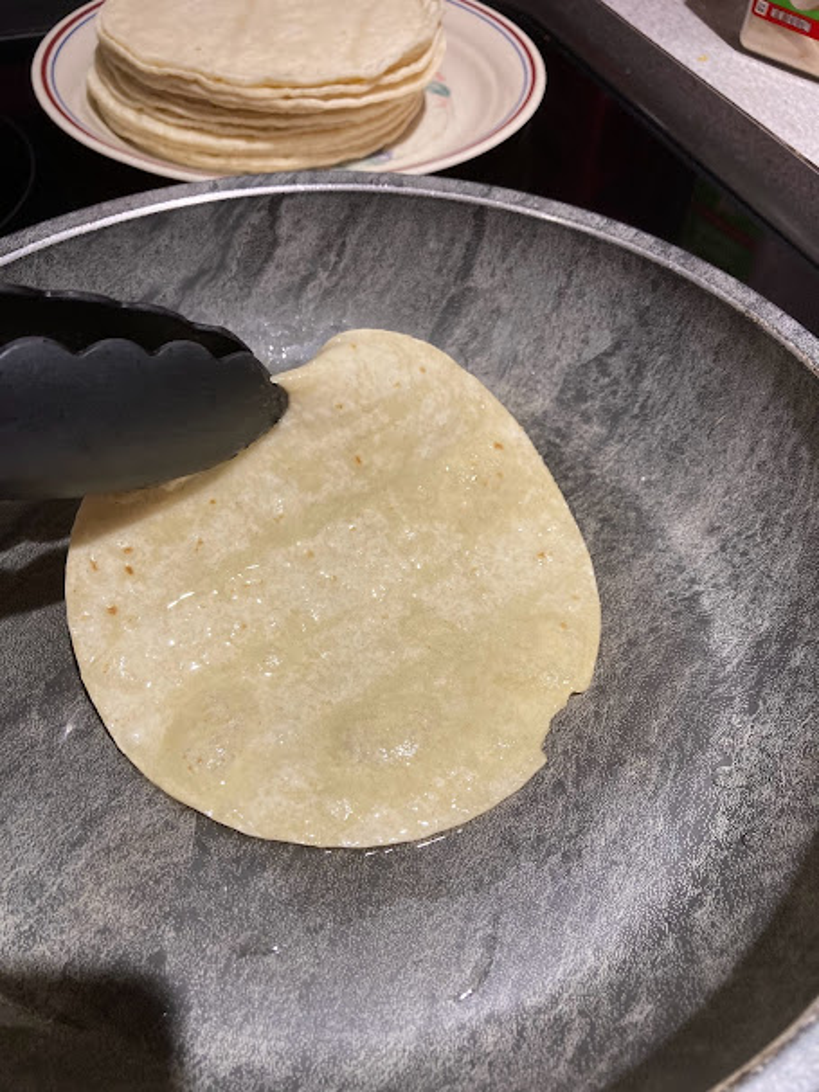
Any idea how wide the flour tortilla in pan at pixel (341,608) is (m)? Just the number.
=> 0.143
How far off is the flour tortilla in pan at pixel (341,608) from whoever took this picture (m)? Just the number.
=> 0.395
